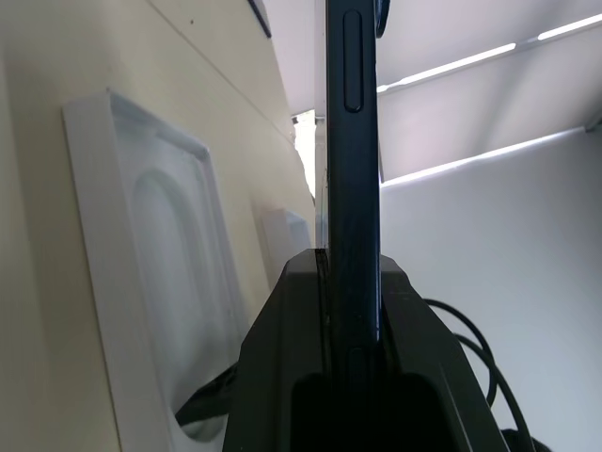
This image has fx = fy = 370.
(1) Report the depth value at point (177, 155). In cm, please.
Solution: Approximately 24.7cm.
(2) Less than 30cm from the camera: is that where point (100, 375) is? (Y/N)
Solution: Y.
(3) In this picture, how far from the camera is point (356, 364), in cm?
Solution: Approximately 6.1cm.
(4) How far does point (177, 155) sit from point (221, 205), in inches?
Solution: Approximately 2.0in.
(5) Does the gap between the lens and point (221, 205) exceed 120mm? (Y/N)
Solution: Y.
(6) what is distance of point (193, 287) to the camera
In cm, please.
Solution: Approximately 22.5cm.
